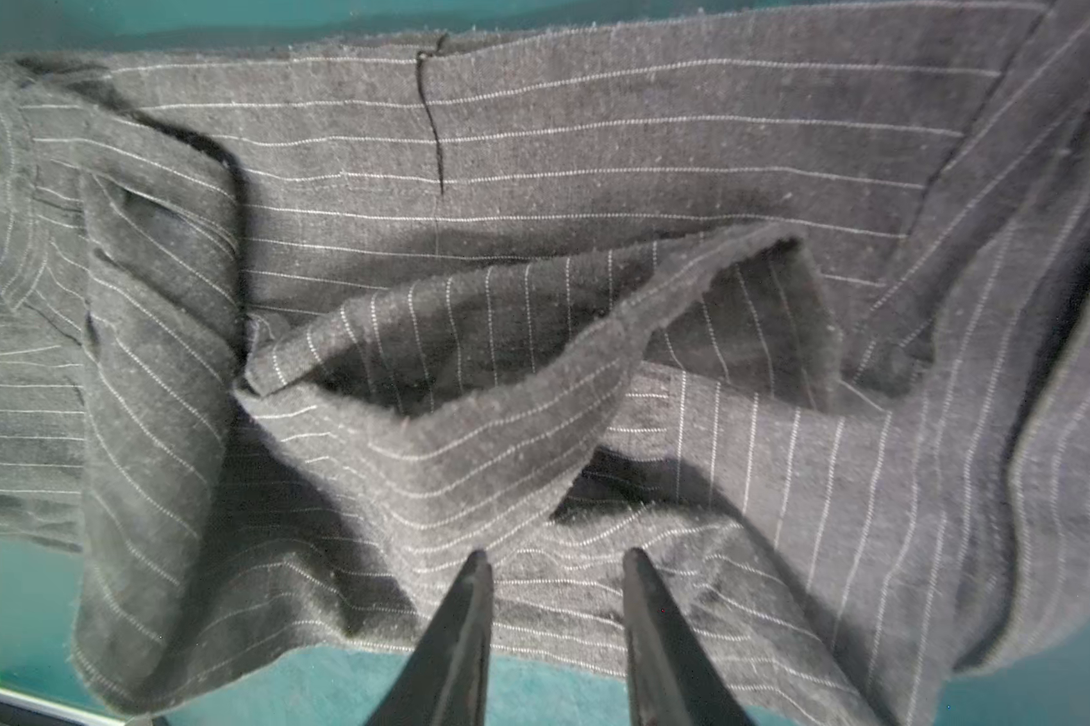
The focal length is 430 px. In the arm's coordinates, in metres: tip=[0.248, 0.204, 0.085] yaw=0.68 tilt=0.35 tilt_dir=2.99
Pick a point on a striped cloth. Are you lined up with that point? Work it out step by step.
Striped cloth: pixel (828, 185)
Where the gripper would land: (559, 506)
Offset right in the image ≈ 0.064 m
Offset up in the image ≈ 0.081 m
Image right, in the arm's axes = (cos(yaw), sin(yaw)) = (cos(0.68), sin(0.68)) = (0.778, 0.629)
Image up, in the arm's axes = (-sin(yaw), cos(yaw)) = (-0.629, 0.778)
Move = offset right × image right + offset up × image up = 0.064 × (0.778, 0.629) + 0.081 × (-0.629, 0.778) = (-0.001, 0.103) m
New position = tip + move = (0.248, 0.204) + (-0.001, 0.103) = (0.247, 0.307) m
Length of the move = √((-0.001)² + 0.103²) = 0.103 m
Lined up (within 0.02 m)? 0.103 ≥ 0.02, so no
